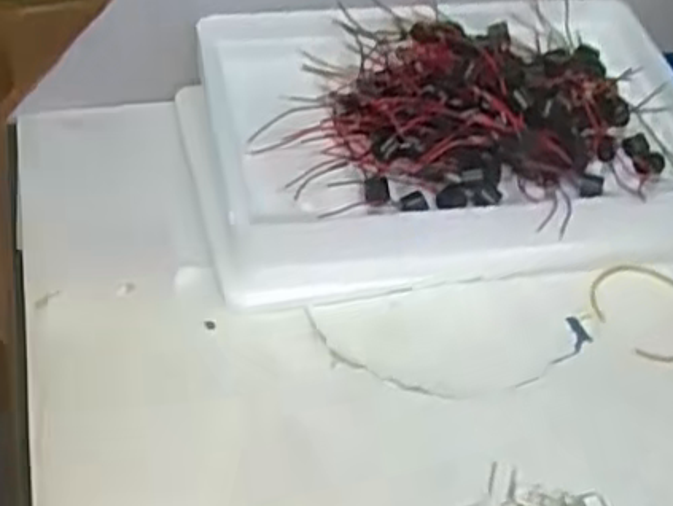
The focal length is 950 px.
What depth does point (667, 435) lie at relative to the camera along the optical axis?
407 millimetres

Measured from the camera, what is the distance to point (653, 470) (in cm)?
39.4

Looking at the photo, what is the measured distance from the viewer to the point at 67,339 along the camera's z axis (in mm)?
411

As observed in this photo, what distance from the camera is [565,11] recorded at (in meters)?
0.539

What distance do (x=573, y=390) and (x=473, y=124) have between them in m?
0.125

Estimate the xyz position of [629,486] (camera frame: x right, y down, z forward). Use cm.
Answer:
(11.4, 9.1, 38.7)

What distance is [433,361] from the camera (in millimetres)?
420

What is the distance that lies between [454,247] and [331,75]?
10.9cm

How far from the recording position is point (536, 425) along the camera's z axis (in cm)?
40.4

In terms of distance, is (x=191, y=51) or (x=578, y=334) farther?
(x=191, y=51)

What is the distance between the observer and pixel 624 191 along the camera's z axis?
0.453 meters

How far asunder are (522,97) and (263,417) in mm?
190

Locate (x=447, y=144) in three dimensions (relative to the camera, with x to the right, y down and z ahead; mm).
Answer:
(50, -50, 442)

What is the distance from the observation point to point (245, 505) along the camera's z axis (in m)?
0.364

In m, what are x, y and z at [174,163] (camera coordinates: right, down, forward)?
(-0.093, -0.052, 0.541)

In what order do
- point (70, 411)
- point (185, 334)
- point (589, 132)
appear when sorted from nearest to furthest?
point (70, 411)
point (185, 334)
point (589, 132)

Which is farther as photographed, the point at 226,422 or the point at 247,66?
the point at 247,66

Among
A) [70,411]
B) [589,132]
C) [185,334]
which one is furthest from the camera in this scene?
[589,132]

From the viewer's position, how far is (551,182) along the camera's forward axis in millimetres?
452

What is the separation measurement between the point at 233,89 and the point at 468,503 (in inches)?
10.36

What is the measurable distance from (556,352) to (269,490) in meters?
0.145

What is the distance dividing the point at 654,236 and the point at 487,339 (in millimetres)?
100

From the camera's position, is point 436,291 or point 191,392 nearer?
point 191,392
